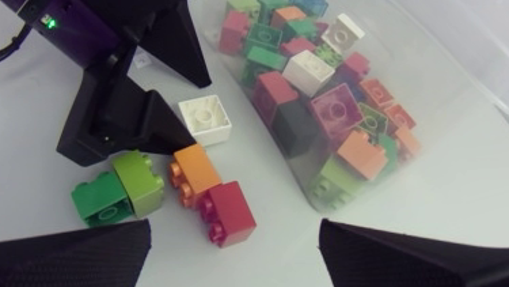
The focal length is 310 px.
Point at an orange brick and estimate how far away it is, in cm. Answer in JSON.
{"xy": [194, 173], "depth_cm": 18.9}
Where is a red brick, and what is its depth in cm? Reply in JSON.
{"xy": [228, 212], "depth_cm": 17.8}
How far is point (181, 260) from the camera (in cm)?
18.7
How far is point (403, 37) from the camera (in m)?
0.10
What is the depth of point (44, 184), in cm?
19.3
